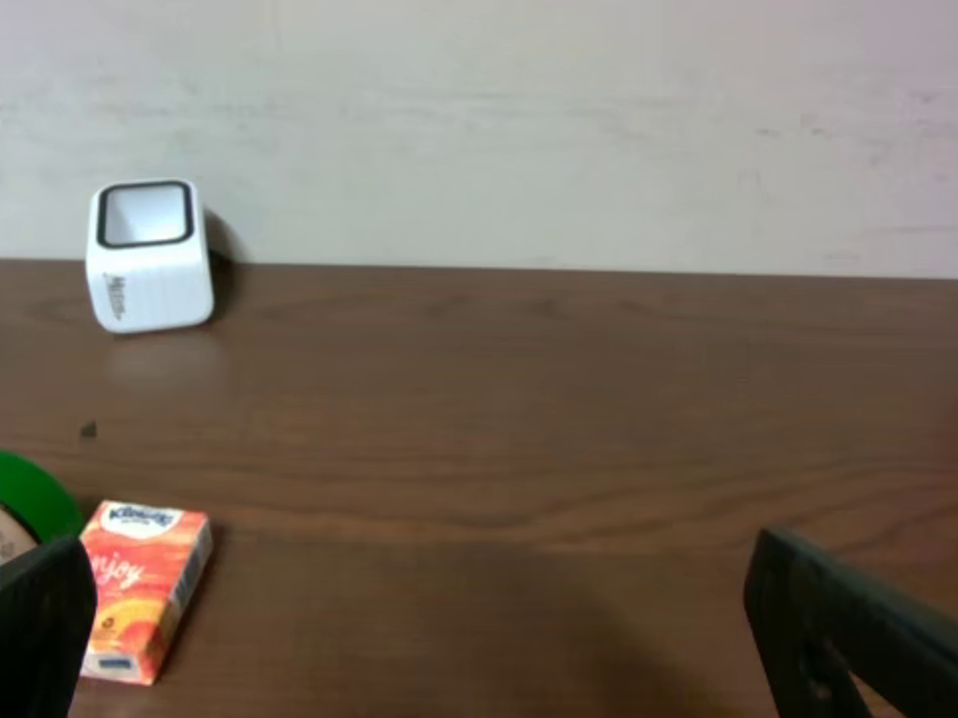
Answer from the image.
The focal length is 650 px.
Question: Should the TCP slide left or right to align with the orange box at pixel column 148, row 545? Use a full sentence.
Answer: The lateral correction needed for the orange box is to the left.

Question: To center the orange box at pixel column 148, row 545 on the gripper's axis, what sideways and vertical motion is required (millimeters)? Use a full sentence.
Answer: The sideways and vertical offset from the gripper's axis to the orange box at pixel column 148, row 545 is 115 mm left and 119 mm down.

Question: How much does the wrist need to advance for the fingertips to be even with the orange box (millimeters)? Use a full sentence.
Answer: In the pointing direction, the distance still to close between the jaws and the orange box is 147 mm.

